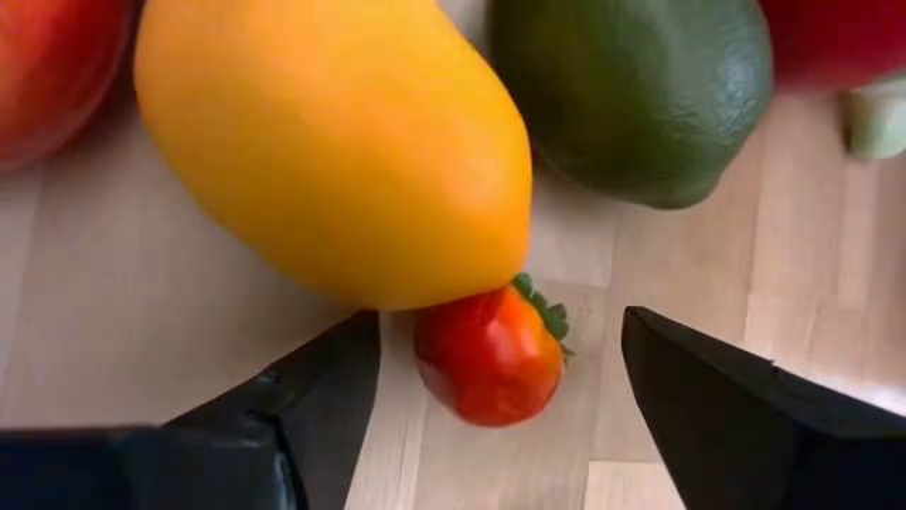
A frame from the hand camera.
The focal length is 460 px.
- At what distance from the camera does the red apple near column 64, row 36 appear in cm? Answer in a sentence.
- Measured from the camera, the red apple near column 64, row 36 is 7 cm away.
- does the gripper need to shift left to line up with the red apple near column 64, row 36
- Yes
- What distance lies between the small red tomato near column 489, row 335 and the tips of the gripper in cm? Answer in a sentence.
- The distance separating the small red tomato near column 489, row 335 from the fingertips is 2 cm.
